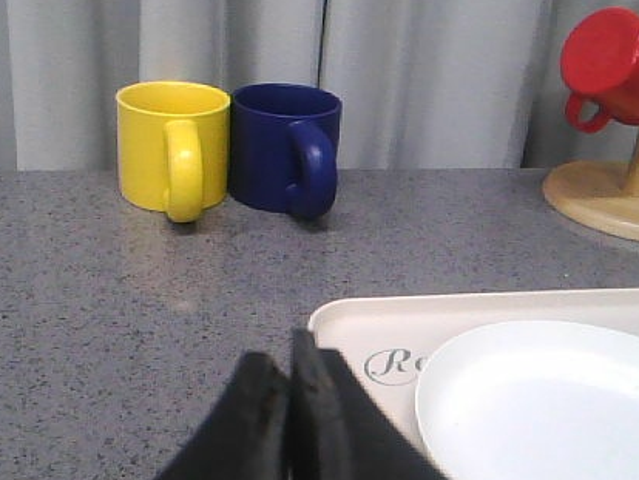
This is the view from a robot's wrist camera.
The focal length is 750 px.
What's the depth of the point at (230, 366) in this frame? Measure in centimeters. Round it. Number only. 42
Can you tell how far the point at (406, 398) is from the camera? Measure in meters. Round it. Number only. 0.41
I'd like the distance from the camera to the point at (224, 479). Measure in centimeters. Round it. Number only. 8
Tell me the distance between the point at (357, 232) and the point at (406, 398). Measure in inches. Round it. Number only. 8
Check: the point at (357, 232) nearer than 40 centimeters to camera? nope
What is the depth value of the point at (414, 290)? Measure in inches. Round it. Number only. 20
